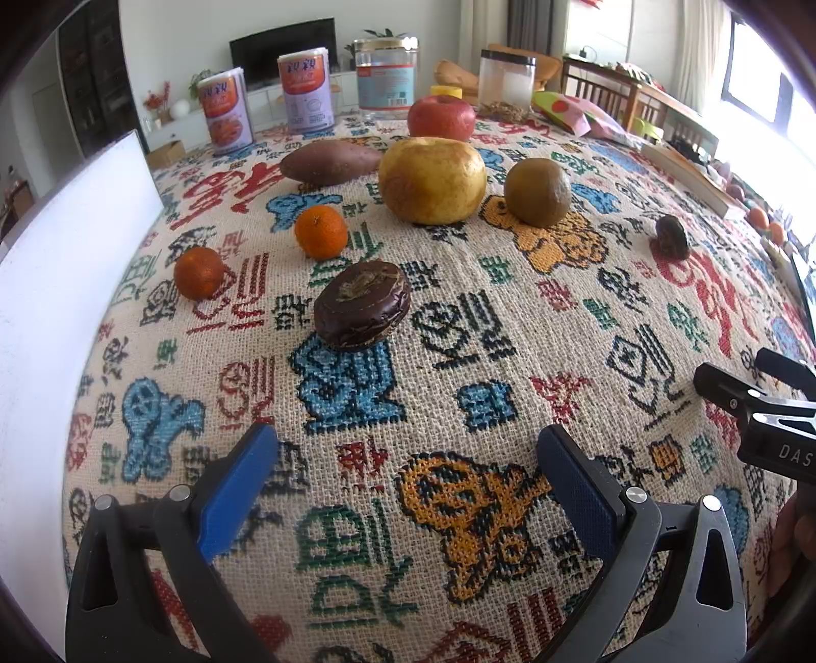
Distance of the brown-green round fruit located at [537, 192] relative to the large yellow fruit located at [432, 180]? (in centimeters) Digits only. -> 7.0
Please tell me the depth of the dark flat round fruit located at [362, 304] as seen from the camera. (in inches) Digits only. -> 4.6
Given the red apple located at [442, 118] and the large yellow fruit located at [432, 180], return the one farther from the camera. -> red apple
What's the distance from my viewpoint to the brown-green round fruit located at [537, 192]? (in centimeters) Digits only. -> 16.9
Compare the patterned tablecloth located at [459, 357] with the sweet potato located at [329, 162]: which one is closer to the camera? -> patterned tablecloth
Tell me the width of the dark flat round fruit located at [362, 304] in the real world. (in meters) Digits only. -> 0.042
